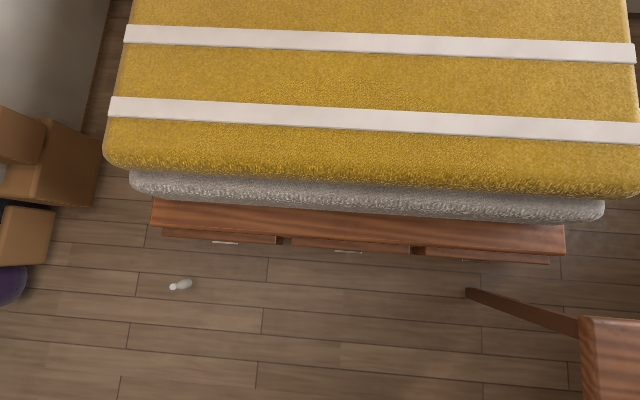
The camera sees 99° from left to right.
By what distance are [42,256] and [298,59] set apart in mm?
1865

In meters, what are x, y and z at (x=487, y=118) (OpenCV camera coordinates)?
(0.573, -0.279, 0.947)

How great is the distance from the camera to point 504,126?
94.0cm

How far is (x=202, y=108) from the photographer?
98.9cm

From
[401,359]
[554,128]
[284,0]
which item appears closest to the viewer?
[554,128]

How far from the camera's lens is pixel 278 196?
1.099 m

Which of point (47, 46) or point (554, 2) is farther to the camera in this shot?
point (47, 46)

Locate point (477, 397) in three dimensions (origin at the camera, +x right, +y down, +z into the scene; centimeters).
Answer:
(82.6, 103.6, 145.2)

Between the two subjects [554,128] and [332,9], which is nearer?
[554,128]

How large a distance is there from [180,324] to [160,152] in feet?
3.522

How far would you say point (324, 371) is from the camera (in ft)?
4.917

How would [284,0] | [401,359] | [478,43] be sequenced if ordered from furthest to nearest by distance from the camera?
[401,359]
[284,0]
[478,43]

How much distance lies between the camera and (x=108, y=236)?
5.463ft

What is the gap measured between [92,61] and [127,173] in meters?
0.796

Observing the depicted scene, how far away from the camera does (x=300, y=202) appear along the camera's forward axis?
1121mm

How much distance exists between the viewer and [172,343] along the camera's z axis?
1550 mm

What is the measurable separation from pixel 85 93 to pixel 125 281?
4.019 ft

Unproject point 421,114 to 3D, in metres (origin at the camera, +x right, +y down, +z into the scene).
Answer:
(0.351, -0.296, 0.957)

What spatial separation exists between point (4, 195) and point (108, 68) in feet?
3.294

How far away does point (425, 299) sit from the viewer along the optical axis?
154.3 centimetres

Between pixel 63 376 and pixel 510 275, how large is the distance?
2.555 metres

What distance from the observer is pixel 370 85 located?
0.991m

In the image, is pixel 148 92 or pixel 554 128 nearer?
pixel 554 128
